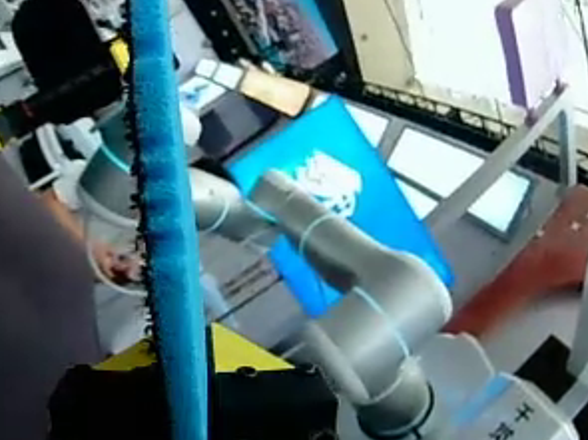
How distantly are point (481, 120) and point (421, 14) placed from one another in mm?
1597

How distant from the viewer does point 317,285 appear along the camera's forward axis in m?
1.815

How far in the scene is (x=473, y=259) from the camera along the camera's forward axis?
9.349 ft

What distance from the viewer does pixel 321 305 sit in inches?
71.69

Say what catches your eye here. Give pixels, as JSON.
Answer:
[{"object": "insole", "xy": [158, 216]}]

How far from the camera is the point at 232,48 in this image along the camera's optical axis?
6.650 meters

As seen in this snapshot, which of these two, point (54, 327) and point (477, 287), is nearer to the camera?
point (54, 327)

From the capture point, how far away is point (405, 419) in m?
0.611

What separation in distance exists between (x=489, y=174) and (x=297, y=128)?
1.167 meters

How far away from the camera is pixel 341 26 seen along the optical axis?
5946 mm

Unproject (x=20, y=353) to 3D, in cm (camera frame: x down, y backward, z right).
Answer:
(21.9, -51.8, -39.4)

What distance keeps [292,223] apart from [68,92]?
481mm

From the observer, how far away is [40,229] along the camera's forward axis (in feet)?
2.751

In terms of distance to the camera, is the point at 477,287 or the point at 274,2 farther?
the point at 274,2

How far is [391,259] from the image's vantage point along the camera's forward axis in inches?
21.34

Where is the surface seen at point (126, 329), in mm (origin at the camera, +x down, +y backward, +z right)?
(635, -2171, -900)

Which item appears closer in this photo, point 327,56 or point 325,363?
point 325,363

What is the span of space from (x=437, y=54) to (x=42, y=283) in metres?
5.644
